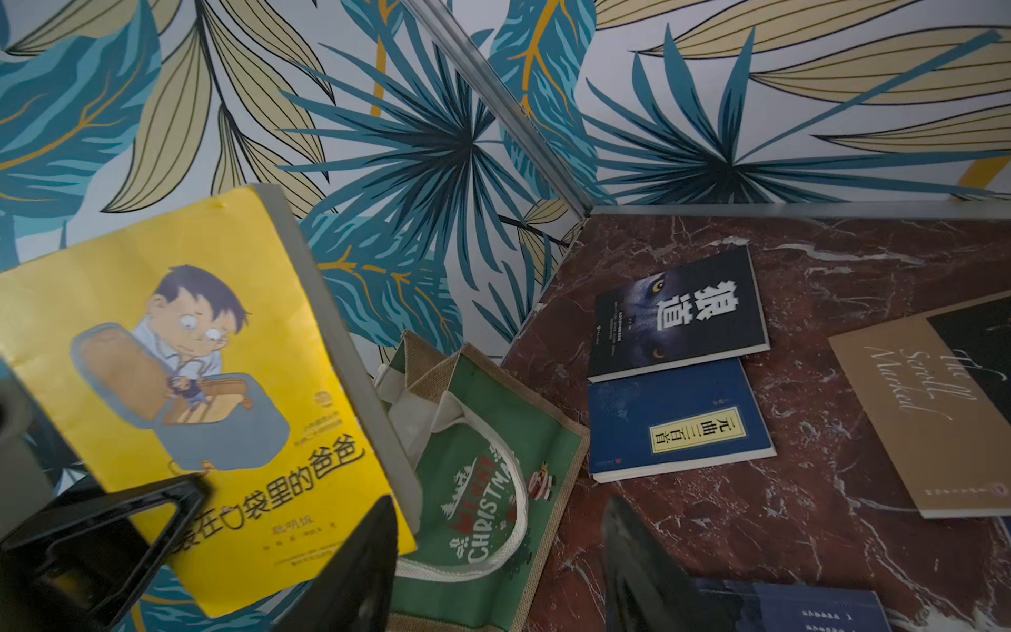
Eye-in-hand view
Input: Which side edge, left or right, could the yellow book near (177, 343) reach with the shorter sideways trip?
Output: Left.
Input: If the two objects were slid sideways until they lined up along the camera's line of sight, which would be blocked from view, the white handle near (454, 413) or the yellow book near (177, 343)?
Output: The white handle.
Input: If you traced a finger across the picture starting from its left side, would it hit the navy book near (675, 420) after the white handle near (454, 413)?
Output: Yes.
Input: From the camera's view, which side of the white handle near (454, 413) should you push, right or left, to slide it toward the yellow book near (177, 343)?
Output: Right.
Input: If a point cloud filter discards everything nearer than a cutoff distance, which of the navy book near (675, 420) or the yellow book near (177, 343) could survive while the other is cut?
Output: The navy book.
